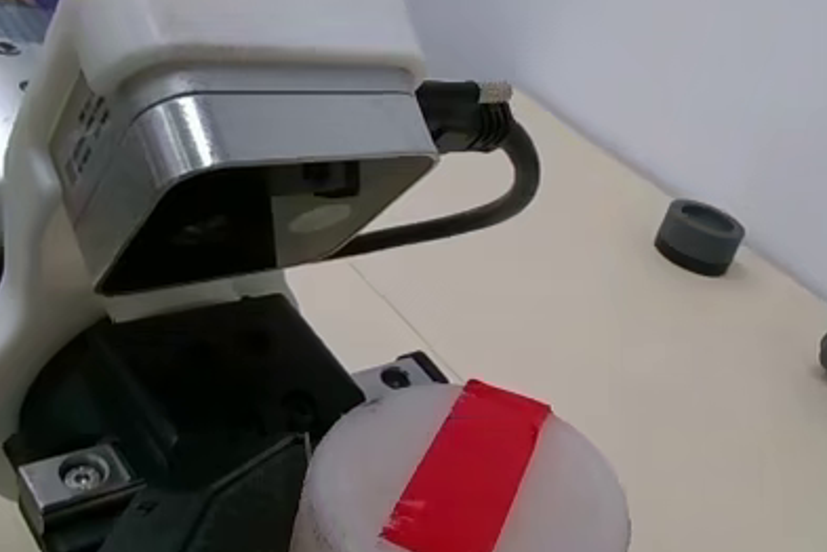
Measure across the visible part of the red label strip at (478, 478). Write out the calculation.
Actual size ≈ 1.2 cm
Endpoints: (426, 453), (513, 495)
Size in pixels = √((513 - 426)² + (495 - 453)²) = 97 px
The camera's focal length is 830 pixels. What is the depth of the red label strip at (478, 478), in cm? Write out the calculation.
Distance from the camera = focal length · actual size / size in pixels = 830 · 1.2 / 97 = 10.3 cm
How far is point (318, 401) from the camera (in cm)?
13.9
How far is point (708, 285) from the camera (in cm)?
62.1
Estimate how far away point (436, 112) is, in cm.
11.5
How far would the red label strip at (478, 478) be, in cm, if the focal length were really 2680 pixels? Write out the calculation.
Distance from the camera = focal length · actual size / size in pixels = 2680 · 1.2 / 97 = 33.2 cm
